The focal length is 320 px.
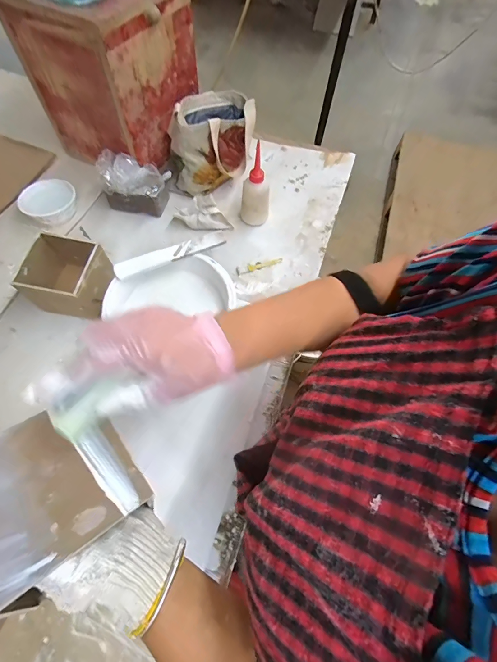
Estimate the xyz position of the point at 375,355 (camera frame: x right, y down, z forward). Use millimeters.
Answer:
(83, 16, 212)

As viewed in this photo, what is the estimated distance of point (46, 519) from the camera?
0.224 m

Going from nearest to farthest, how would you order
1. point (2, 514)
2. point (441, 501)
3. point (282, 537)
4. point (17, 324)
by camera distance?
point (441, 501) < point (282, 537) < point (2, 514) < point (17, 324)

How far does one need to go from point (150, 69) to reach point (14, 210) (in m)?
0.420

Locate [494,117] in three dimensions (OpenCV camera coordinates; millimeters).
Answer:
(1461, -1268, 1910)

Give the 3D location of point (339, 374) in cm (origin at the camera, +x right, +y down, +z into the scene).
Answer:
(6.5, 3.1, 22.9)

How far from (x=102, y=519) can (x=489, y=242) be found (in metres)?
0.326

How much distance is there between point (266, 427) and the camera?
552 millimetres

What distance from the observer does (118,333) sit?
236 mm

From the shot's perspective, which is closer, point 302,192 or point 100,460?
point 100,460

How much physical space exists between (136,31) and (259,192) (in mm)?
335

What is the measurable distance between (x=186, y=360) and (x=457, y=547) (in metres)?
0.189

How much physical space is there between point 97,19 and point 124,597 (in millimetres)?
754

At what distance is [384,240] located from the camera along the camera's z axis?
1510 millimetres

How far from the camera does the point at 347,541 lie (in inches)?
6.48

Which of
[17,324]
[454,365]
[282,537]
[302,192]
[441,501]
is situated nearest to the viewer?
[441,501]

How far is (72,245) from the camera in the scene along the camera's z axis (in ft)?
2.023

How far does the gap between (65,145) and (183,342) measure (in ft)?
2.732

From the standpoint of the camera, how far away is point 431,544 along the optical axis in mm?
142

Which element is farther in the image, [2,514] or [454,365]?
[2,514]

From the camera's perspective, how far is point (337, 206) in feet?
2.451

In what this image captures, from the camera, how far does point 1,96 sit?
93.6 centimetres
